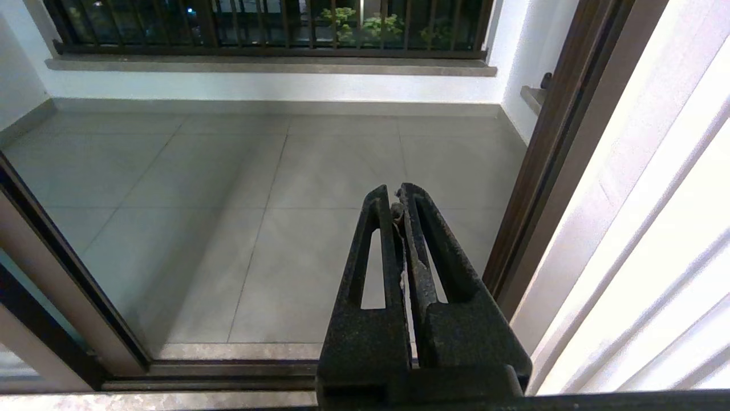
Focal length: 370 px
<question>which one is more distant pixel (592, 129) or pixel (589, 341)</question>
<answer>Pixel (589, 341) is the farther one.</answer>
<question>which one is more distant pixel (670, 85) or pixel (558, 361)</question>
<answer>Pixel (558, 361) is the farther one.</answer>
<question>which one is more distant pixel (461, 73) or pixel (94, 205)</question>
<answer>Pixel (461, 73) is the farther one.</answer>
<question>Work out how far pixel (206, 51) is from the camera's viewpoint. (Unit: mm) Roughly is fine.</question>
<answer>I'd estimate 2050 mm.</answer>
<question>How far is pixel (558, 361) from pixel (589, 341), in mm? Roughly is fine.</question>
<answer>Roughly 94 mm.</answer>
